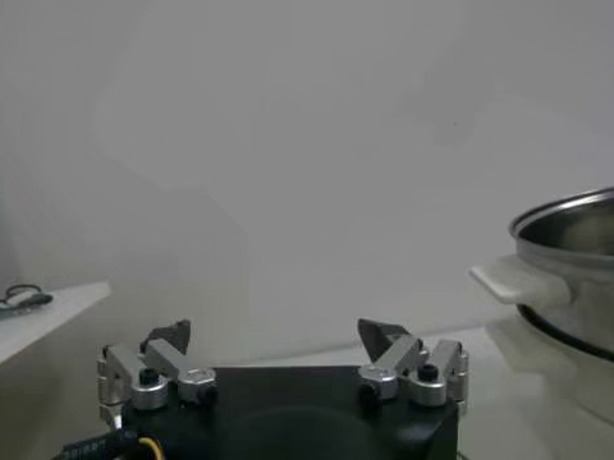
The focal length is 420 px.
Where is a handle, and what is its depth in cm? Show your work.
Location: (518, 284)
Opposite edges: (480, 265), (562, 305)
Apparent size = √((562 − 480)² + (305 − 265)²) = 91 px
True size ≈ 7.4 cm
Depth = focal length × true size / apparent size = 420 × 7.4 / 91 = 34.2 cm
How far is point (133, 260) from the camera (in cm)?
76.3
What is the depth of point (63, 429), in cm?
84.1
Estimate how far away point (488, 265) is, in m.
0.378
